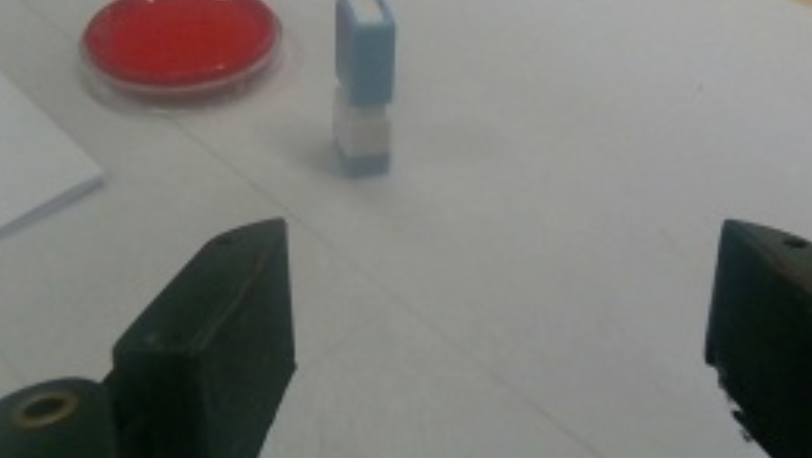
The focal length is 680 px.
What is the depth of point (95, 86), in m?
0.273
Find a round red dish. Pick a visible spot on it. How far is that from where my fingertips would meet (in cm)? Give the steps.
Where the fingertips would meet: pixel (494, 268), depth ≈ 11.2 cm
Round red dish: pixel (180, 39), depth ≈ 27.9 cm
Ahead = object depth - fingertip depth = 27.9 - 11.2 = 16.7 cm
Right of the fingertips ≈ -11.6 cm
Down from the fingertips ≈ -8.4 cm
Straight-line distance = √(ahead² + right² + down²) = √(16.7² + (-11.6)² + (-8.4)²) = 22.0 cm
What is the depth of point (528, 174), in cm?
25.4
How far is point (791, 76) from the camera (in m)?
0.313
